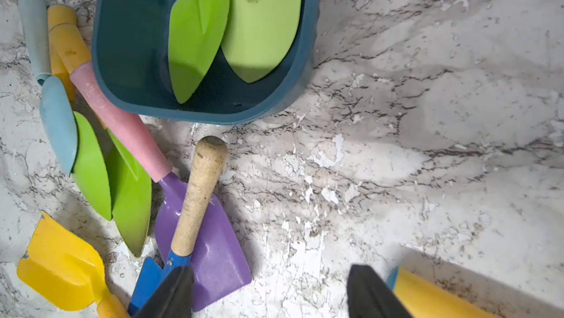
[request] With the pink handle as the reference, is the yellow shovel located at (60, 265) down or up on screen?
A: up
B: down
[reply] B: down
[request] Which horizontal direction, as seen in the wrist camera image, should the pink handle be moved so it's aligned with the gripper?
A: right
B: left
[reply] A: right
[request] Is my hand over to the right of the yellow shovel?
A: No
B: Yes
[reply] B: Yes
